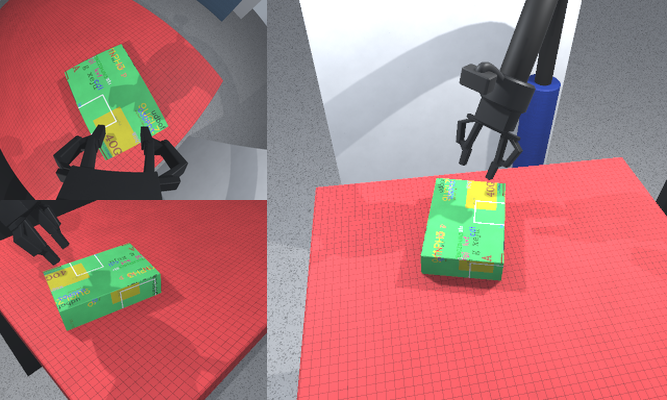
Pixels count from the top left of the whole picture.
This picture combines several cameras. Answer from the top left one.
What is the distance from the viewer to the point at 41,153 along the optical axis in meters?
0.21

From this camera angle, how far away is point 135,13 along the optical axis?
0.29m

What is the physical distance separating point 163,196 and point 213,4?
214.4cm

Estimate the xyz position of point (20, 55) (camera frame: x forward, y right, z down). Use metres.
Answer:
(0.241, -0.335, -0.134)

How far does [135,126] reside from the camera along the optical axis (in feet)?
0.65

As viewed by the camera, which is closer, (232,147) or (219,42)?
(232,147)

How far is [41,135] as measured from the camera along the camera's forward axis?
0.22m

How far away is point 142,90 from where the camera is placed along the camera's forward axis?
20.7 cm

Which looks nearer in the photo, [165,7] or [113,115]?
[113,115]

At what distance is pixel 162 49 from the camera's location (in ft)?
0.89

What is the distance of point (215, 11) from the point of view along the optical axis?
1.15 m

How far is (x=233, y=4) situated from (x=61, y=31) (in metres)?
1.87

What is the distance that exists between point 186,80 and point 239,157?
0.45 meters

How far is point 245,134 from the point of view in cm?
96.5

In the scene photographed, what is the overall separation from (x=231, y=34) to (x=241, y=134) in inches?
52.34

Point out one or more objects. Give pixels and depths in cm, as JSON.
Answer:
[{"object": "box", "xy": [114, 100], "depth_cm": 20.1}]

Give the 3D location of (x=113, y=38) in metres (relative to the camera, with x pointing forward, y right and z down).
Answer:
(0.266, -0.049, -0.145)

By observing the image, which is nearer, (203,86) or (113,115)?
(113,115)
